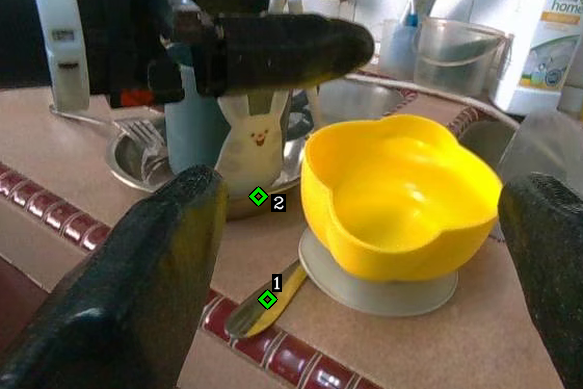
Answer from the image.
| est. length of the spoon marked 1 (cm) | 5.5 |
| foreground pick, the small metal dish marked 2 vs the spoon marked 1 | spoon |
